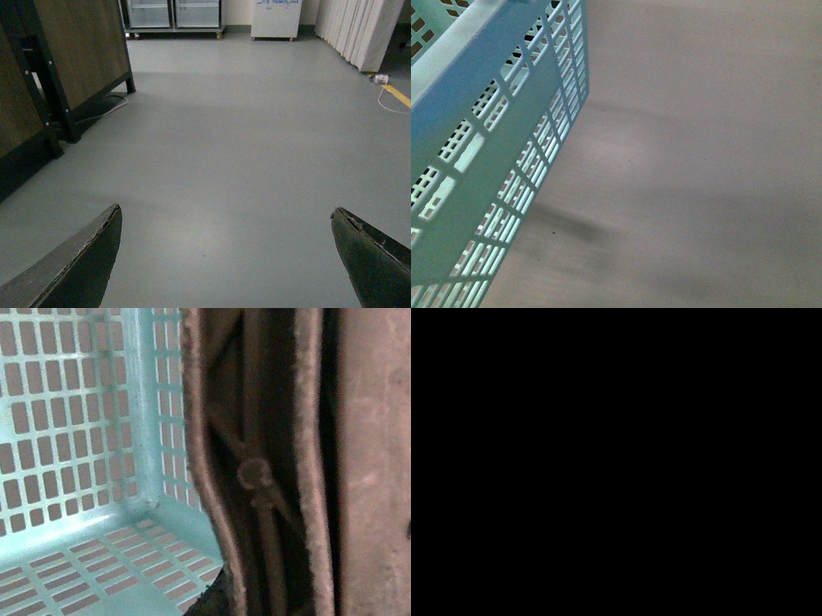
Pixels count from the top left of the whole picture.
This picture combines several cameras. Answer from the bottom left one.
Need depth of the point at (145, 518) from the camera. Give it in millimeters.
373

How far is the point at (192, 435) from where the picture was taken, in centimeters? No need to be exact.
8

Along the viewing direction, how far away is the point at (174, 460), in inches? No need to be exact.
14

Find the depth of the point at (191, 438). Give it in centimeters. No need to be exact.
8

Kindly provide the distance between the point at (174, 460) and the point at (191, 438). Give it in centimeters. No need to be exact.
26

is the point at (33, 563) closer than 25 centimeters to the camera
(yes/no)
no

